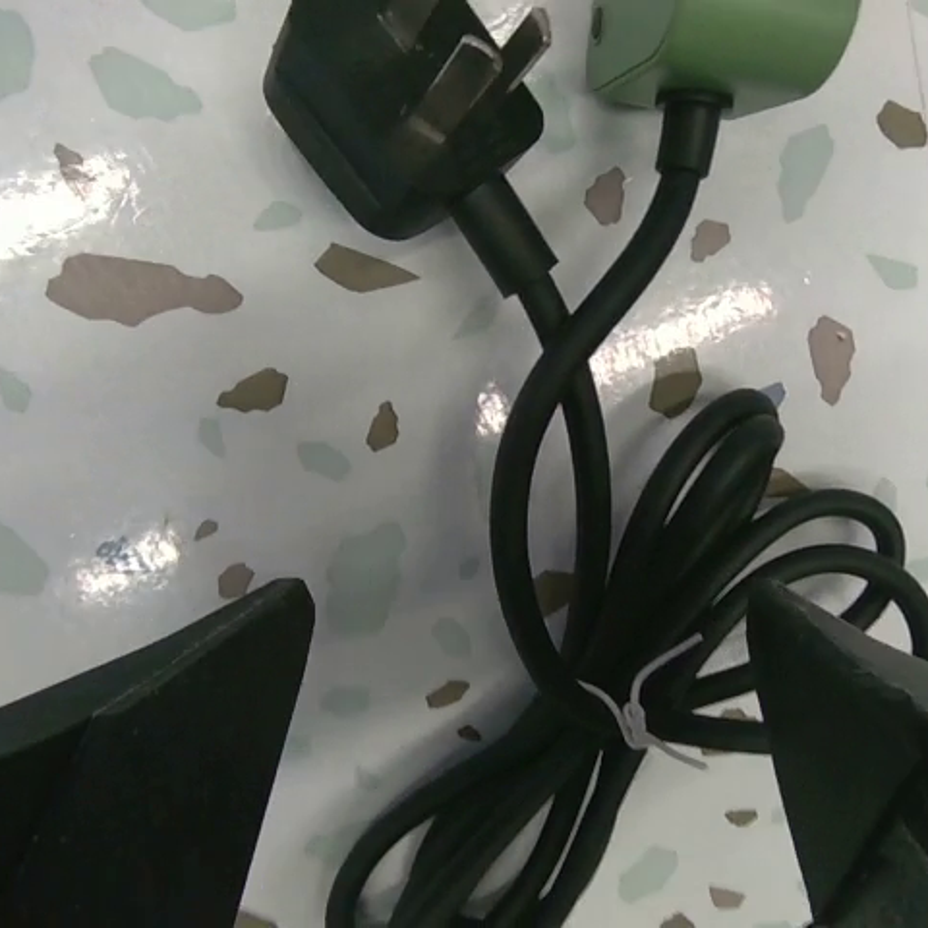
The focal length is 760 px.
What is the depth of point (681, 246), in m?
0.159
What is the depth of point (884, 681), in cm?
9.2
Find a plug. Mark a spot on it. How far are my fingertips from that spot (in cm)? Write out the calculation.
Where the fingertips would meet: at (525, 595), depth ~ 14.8 cm
Plug: at (397, 95), depth ~ 10.8 cm
Ahead = object depth - fingertip depth = 10.8 - 14.8 = -4.0 cm
Right of the fingertips ~ -1.6 cm
Down from the fingertips ~ -7.8 cm
Total distance = sqrt(ahead**2 + right**2 + down**2) = sqrt((-4.0)**2 + (-1.6)**2 + (-7.8)**2) = 8.9 cm
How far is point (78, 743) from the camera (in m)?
0.078
